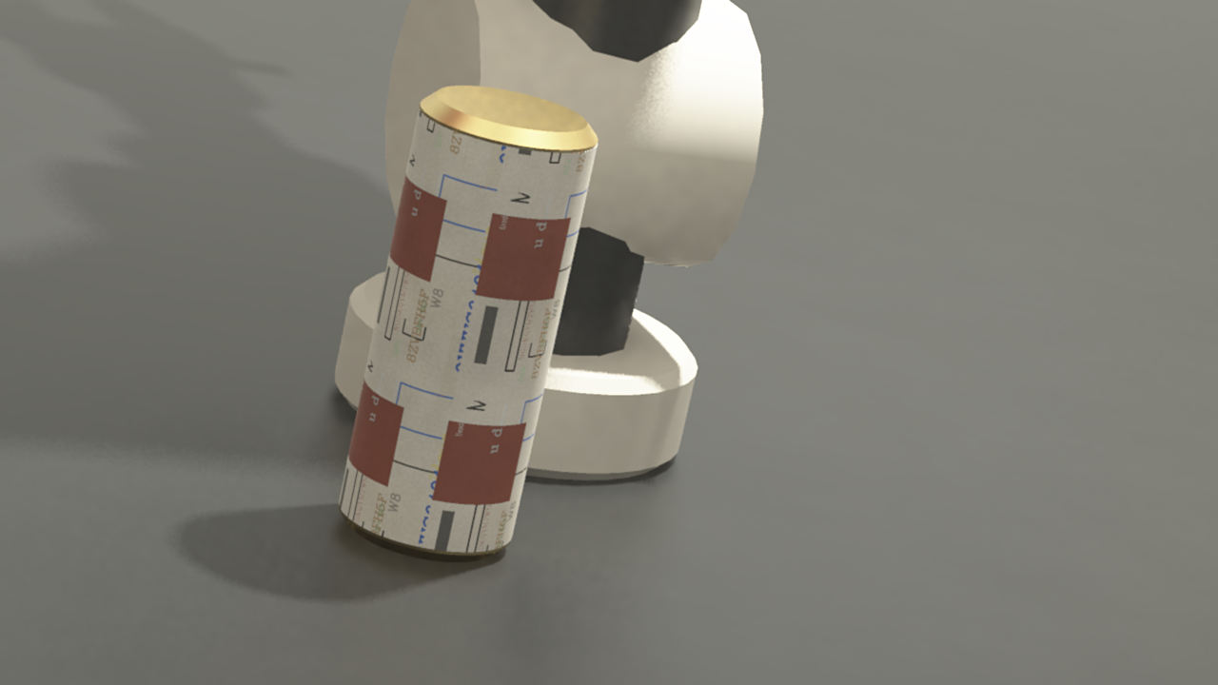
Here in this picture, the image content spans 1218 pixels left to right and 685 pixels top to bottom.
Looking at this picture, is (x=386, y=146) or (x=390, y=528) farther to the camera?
(x=386, y=146)

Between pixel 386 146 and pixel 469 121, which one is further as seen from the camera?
pixel 386 146

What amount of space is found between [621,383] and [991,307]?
1.183ft

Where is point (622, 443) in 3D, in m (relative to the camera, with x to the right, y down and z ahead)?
(0.004, 0.033, 1.264)

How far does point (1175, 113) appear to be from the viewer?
6.721 feet

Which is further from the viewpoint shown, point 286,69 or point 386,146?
point 286,69

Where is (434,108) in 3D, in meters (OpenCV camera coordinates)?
(-0.050, -0.067, 1.137)

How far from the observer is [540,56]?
1232 mm

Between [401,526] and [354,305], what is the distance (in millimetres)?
146

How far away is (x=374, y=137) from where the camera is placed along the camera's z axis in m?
1.64

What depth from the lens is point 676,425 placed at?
4.224 ft

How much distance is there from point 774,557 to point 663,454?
0.227ft

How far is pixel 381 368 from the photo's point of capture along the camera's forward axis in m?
1.16

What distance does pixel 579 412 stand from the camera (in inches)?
49.28

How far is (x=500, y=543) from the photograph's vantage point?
117.2cm

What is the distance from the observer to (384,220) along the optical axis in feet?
4.98

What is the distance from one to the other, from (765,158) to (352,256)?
341mm
